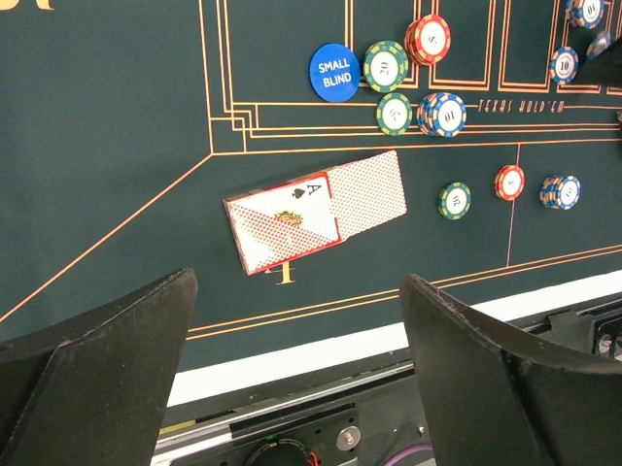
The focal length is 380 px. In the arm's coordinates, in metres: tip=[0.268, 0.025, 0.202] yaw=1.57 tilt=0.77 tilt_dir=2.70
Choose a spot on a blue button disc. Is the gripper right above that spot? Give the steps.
Blue button disc: at (333, 67)
Spot straight below the gripper: (219, 213)
Error right in the picture ≈ 0.101 m
Error up in the picture ≈ 0.124 m
Picture right, in the arm's axes = (cos(yaw), sin(yaw)) = (cos(1.57), sin(1.57)) = (0.001, 1.000)
Picture up, in the arm's axes = (-sin(yaw), cos(yaw)) = (-1.000, 0.001)
Move = error right · picture right + error up · picture up = 0.101 · (0.001, 1.000) + 0.124 · (-1.000, 0.001) = (-0.124, 0.101) m
Target = tip + move = (0.268, 0.025) + (-0.124, 0.101) = (0.144, 0.126) m
Distance to move = √((-0.124)² + 0.101²) = 0.160 m
Lined up (within 0.02 m)? 0.160 ≥ 0.02, so no
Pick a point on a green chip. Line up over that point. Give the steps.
Green chip: at (385, 67)
Spot straight below the gripper: (219, 213)
Error right in the picture ≈ 0.145 m
Error up in the picture ≈ 0.125 m
Picture right, in the arm's axes = (cos(yaw), sin(yaw)) = (cos(1.57), sin(1.57)) = (0.001, 1.000)
Picture up, in the arm's axes = (-sin(yaw), cos(yaw)) = (-1.000, 0.001)
Move = error right · picture right + error up · picture up = 0.145 · (0.001, 1.000) + 0.125 · (-1.000, 0.001) = (-0.125, 0.145) m
Target = tip + move = (0.268, 0.025) + (-0.125, 0.145) = (0.143, 0.170) m
Distance to move = √((-0.125)² + 0.145²) = 0.191 m
Lined up already (within 0.02 m)? 0.191 ≥ 0.02, so no
